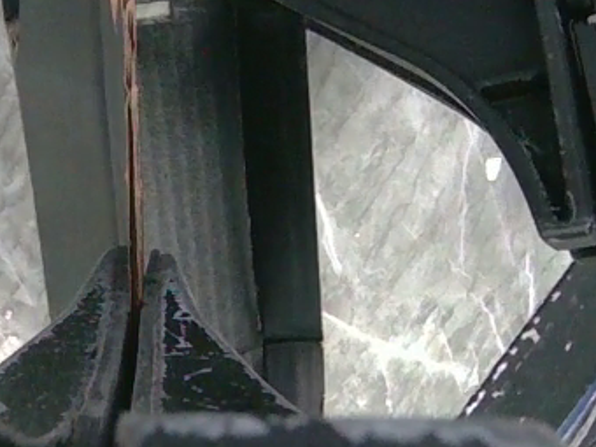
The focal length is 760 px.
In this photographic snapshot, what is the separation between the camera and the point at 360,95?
285mm

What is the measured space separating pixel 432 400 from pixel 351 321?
0.210ft

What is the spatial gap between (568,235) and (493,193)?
0.169m

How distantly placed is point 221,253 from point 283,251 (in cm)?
2.2

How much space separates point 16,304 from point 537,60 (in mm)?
169

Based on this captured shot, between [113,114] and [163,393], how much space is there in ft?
0.280

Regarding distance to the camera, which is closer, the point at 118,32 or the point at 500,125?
the point at 118,32

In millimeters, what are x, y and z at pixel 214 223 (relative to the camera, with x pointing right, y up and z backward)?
(-29, 0, -256)

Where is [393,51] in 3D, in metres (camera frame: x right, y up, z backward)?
(0.024, 0.044, -0.195)

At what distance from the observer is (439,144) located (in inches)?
12.22

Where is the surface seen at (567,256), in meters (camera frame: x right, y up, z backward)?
(0.120, -0.014, -0.368)

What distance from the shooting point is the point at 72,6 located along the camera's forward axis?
0.154m

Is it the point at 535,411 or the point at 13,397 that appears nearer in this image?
the point at 13,397

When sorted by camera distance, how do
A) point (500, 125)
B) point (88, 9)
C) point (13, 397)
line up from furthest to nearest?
1. point (500, 125)
2. point (88, 9)
3. point (13, 397)

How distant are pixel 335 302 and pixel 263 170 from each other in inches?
2.92

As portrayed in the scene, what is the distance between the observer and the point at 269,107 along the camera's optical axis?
0.816 feet

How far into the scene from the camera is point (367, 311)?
0.315m

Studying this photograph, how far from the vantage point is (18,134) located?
0.223 m

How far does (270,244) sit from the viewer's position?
0.266 meters

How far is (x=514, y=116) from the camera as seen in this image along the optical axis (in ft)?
0.596

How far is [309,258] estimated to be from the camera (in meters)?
0.271

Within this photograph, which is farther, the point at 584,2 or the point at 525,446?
the point at 584,2

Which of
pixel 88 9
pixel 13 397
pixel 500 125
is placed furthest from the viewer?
pixel 500 125
